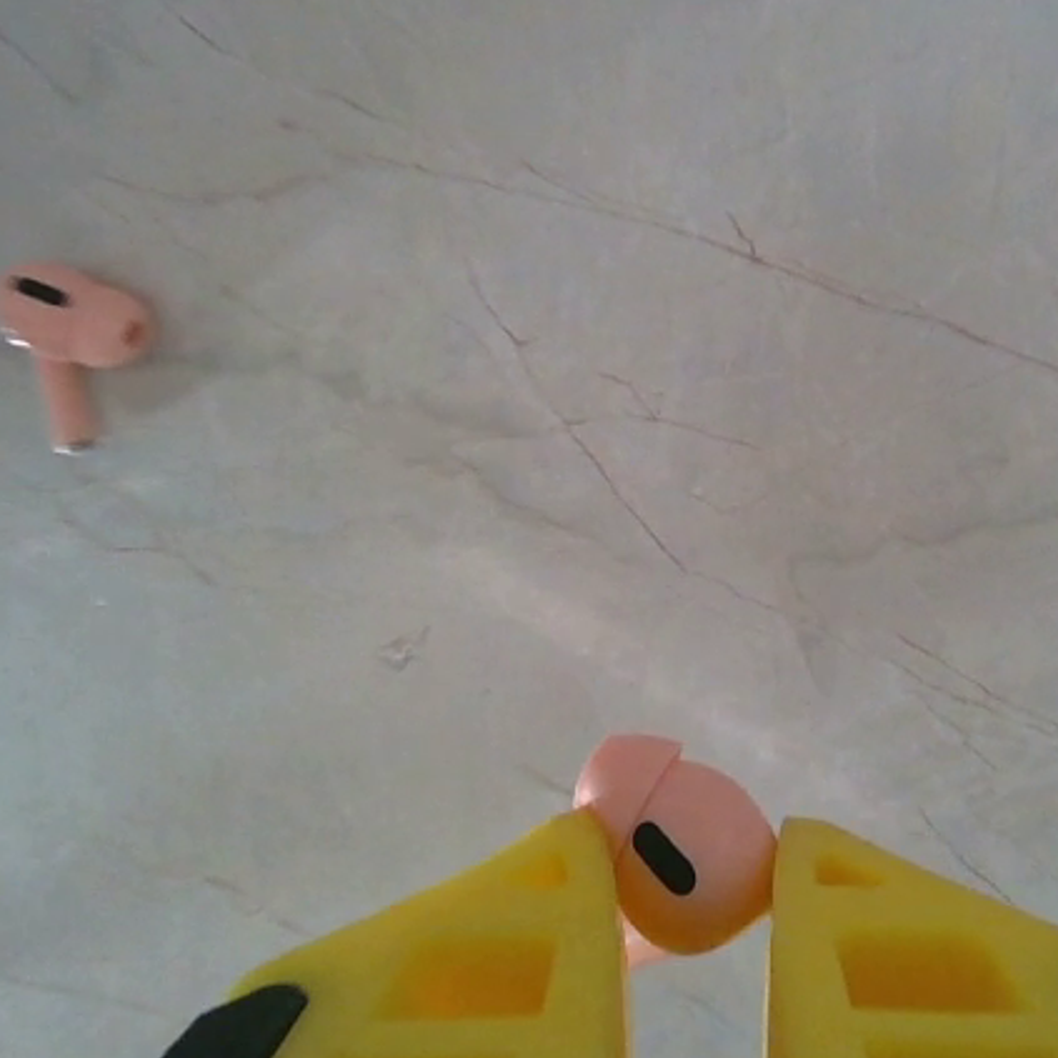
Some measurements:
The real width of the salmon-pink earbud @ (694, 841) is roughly 0.013 meters.
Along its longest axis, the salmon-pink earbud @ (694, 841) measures 0.019 meters.
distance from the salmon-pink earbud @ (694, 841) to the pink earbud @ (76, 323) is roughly 0.135 meters
